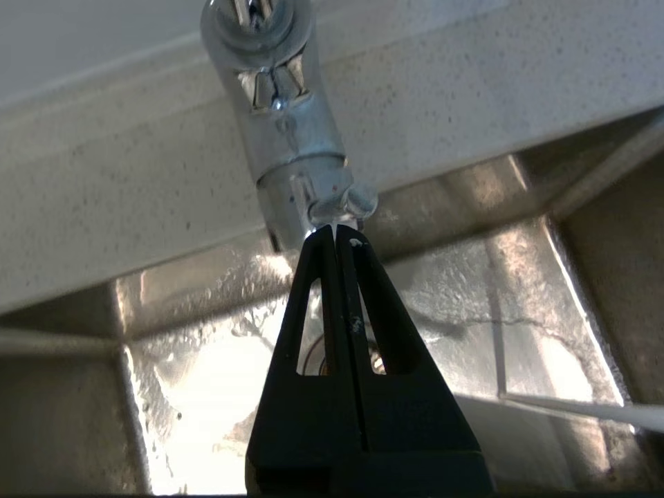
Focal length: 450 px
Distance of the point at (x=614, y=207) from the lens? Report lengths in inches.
15.7

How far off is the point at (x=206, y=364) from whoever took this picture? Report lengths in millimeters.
451

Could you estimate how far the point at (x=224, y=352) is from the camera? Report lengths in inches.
17.9

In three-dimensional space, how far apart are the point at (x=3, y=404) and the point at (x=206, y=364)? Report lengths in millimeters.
188

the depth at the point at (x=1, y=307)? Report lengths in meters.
0.252

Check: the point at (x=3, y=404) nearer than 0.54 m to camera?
Yep

